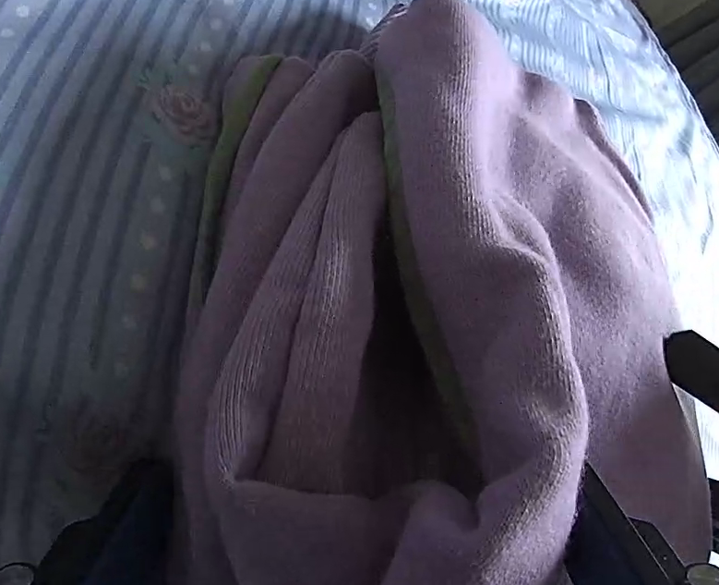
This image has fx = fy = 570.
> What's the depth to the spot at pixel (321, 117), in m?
0.12 m.
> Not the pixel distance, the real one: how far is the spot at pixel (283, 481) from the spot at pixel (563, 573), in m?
0.05 m.
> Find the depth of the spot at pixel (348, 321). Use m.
0.10 m.
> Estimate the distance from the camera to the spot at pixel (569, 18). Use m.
0.38 m.
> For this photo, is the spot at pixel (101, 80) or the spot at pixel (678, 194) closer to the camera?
The spot at pixel (101, 80).
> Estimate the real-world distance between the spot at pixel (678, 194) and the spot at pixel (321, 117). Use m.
0.42 m.
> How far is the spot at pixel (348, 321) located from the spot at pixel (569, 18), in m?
0.39 m.
